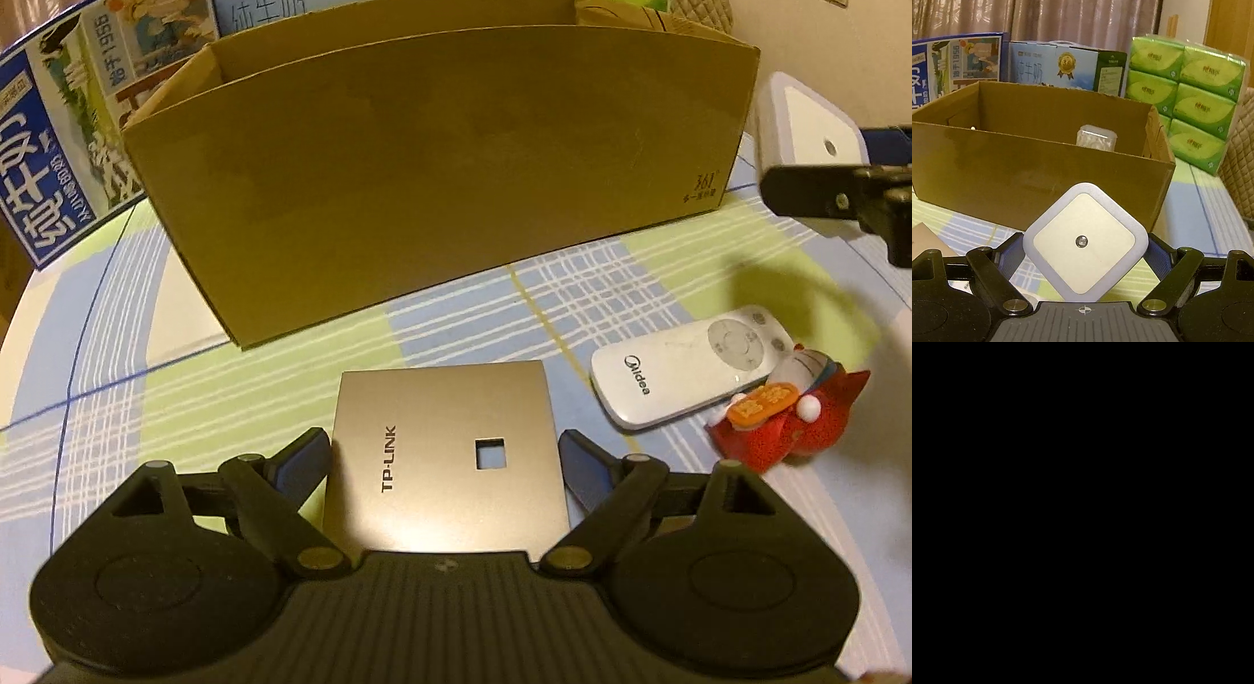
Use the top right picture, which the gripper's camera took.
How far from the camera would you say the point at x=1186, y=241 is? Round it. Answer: 29 cm.
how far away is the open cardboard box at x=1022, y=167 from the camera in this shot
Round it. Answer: 22 cm.
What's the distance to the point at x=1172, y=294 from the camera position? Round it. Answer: 6 cm.
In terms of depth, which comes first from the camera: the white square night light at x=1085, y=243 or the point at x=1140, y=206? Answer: The white square night light at x=1085, y=243.
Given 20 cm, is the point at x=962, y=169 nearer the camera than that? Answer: No.
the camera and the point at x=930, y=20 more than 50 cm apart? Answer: Yes.
